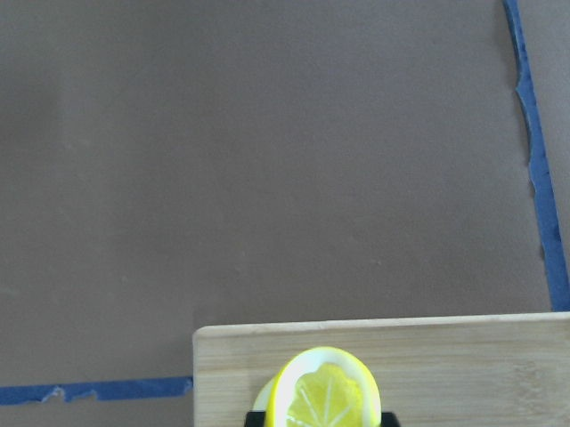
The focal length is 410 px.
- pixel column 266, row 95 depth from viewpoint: 9.5 in
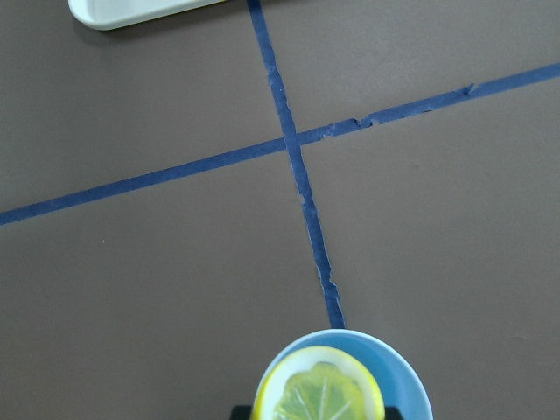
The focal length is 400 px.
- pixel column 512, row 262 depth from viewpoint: 10.2 in
